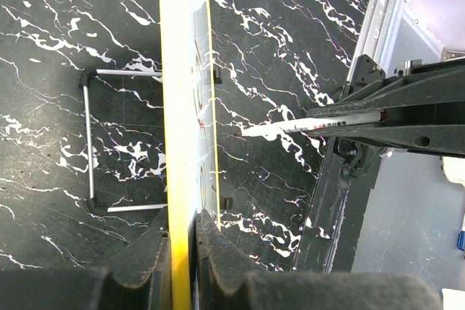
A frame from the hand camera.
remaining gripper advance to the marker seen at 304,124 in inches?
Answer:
4.5 inches
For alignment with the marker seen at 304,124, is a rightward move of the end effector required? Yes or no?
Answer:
yes
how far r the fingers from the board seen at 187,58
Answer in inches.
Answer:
2.8 inches
